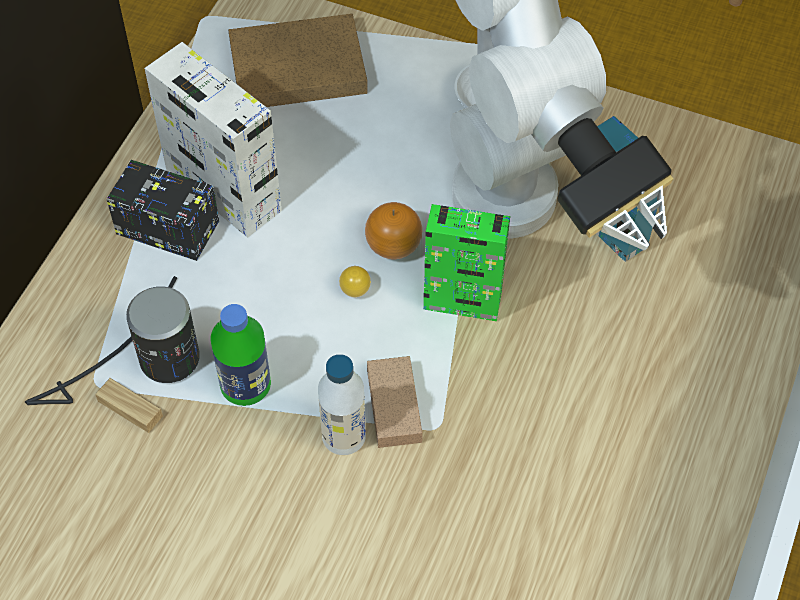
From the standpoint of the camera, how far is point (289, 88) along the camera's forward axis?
6.464 ft

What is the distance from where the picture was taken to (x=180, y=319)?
1670 millimetres

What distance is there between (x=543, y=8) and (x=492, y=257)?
29.8 cm

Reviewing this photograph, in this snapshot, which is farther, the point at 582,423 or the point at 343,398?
the point at 582,423

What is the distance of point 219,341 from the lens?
5.383 feet

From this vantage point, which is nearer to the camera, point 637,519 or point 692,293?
point 637,519

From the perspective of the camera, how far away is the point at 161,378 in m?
1.735

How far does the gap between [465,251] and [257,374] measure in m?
0.284

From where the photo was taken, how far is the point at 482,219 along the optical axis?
1.676 meters

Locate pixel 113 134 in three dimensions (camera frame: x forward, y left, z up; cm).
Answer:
(246.1, 49.1, 28.3)

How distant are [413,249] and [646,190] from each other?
0.364 meters

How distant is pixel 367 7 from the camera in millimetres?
3131

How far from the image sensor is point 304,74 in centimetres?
198.4

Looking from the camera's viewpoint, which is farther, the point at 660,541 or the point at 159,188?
the point at 159,188

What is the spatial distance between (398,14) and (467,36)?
0.530 ft

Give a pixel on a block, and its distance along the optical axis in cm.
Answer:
(129,405), 171.0 cm

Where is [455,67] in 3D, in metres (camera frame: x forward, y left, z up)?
(2.032, -0.078, 0.329)

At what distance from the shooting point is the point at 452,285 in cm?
175.1
